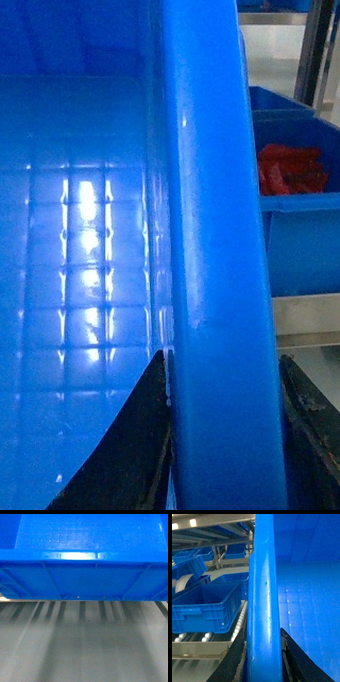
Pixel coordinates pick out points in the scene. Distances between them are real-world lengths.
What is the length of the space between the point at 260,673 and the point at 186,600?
899mm

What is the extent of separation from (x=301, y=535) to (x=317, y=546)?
1.76 inches

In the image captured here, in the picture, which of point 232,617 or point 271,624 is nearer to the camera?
point 271,624

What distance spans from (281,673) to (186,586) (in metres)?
1.13

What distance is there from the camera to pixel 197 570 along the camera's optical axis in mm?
1294

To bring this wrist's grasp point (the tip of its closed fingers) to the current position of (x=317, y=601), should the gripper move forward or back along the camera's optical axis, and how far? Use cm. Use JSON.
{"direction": "forward", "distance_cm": 14.8}

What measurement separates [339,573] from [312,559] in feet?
0.18

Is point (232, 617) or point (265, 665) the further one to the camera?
point (232, 617)

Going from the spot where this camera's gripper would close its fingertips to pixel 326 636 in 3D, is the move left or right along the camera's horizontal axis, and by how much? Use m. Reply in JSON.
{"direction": "right", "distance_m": 0.107}

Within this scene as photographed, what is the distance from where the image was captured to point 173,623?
67.5 cm

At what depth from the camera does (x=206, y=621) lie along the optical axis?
2.192 feet

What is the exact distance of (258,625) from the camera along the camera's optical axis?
8.1cm

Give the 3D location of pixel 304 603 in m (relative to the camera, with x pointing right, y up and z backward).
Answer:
(0.085, -0.009, -0.252)

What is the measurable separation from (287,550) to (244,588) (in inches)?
34.45

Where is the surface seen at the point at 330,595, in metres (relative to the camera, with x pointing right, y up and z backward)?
(0.131, 0.004, -0.252)

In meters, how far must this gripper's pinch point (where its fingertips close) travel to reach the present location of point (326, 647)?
0.17

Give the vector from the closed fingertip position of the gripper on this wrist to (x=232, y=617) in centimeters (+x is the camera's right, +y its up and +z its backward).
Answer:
(-14.0, -8.5, -68.5)

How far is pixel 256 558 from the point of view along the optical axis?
99mm

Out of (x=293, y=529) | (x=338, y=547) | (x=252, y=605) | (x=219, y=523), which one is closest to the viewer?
(x=252, y=605)

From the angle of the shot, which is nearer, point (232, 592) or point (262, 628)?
point (262, 628)

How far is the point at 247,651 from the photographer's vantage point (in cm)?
7.6

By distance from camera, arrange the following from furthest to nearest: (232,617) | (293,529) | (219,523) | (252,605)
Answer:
1. (232,617)
2. (219,523)
3. (293,529)
4. (252,605)

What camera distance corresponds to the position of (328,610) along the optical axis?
241 mm

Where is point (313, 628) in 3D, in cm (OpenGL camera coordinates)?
(9.3, -5.0, -23.0)

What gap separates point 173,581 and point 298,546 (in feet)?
3.65

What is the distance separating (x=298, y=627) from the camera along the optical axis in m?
0.24

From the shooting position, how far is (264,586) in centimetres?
9.1
